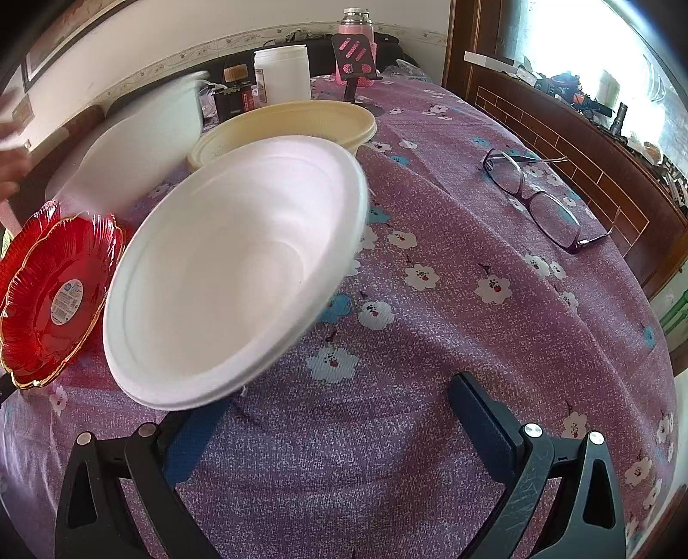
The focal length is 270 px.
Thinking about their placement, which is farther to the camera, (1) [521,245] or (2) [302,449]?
(1) [521,245]

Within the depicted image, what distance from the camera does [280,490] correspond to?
0.08 m

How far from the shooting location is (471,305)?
5.10 inches

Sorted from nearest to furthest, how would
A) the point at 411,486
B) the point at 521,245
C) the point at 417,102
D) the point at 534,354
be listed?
the point at 411,486 < the point at 534,354 < the point at 521,245 < the point at 417,102

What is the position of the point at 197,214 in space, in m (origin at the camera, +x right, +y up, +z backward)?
(-0.074, 0.043, -0.119)

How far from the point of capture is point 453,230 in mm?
155

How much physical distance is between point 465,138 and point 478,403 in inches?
11.65

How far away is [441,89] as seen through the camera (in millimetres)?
399

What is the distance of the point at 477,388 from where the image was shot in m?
0.09

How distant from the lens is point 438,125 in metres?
0.26

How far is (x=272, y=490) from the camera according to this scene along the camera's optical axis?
0.276 ft

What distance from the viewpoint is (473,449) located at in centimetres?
8.9

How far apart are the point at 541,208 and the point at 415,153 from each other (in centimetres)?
12.8

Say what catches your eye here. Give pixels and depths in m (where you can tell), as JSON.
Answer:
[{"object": "cream bowl", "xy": [283, 128]}, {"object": "tilted white foam bowl", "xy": [232, 267]}, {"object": "smaller gold-rimmed red plate", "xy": [56, 293]}, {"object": "white jar", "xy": [282, 72], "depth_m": 0.291}, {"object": "pink flask", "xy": [354, 26]}, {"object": "phone stand", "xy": [354, 56]}]

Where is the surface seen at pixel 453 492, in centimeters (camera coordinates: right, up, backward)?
(4.7, -8.1, -8.0)

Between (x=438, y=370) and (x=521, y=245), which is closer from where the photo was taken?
(x=438, y=370)

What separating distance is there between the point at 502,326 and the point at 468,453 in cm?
6.8

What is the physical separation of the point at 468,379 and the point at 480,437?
0.03 metres
